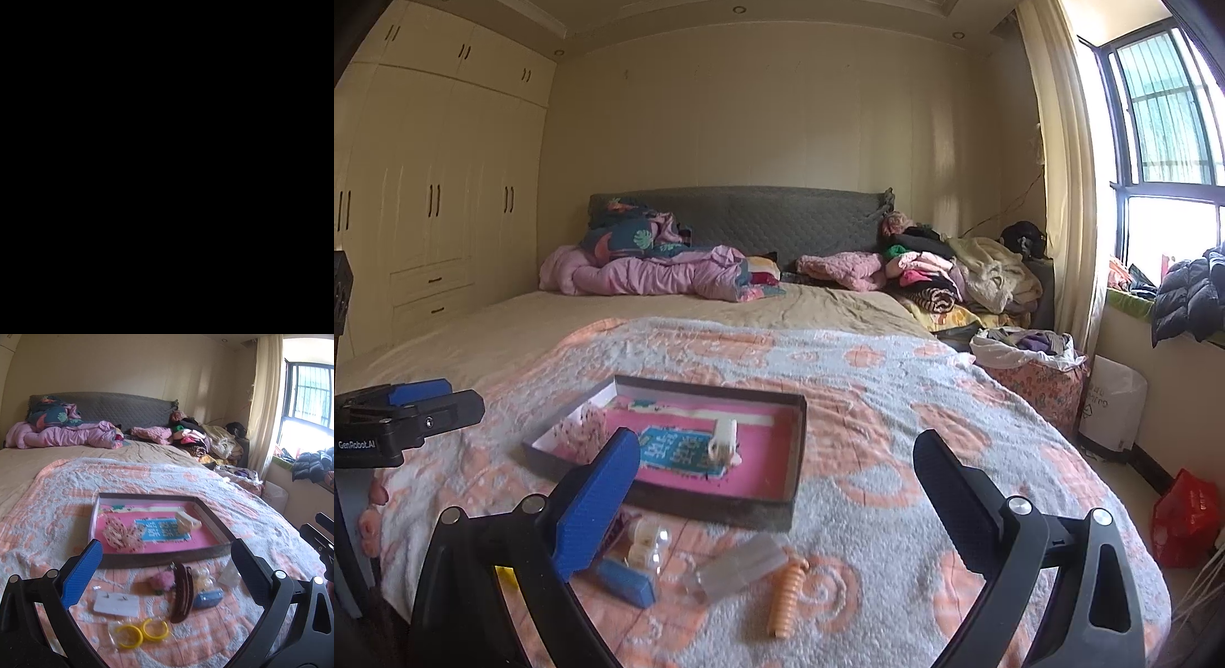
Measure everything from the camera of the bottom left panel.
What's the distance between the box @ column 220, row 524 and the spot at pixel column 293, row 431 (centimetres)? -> ~256.1 cm
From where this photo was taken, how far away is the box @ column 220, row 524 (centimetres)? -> ~38.3 cm
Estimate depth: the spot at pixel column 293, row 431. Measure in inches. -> ~67.4 in
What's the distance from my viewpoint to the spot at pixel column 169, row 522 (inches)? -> ~15.8 in
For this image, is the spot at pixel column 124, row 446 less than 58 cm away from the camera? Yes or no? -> no
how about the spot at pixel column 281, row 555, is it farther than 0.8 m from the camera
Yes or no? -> no
